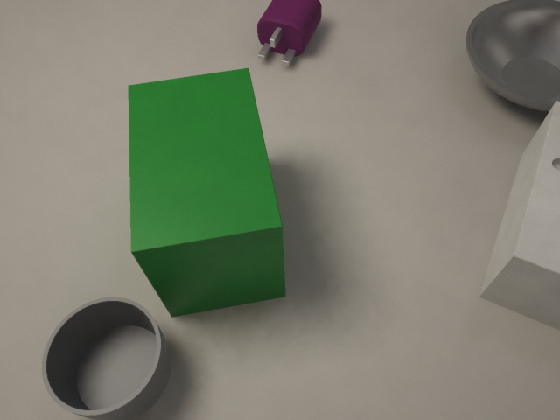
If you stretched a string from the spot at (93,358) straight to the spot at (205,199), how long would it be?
125 millimetres
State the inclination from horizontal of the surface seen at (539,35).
35°
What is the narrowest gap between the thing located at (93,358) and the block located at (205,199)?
10 millimetres
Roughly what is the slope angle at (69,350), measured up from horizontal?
86°
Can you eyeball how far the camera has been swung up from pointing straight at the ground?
32°
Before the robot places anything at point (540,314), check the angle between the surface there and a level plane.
90°
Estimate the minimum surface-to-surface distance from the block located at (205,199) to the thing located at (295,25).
98 millimetres
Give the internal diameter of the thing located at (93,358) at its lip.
57 millimetres
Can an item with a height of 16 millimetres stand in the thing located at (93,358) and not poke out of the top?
yes
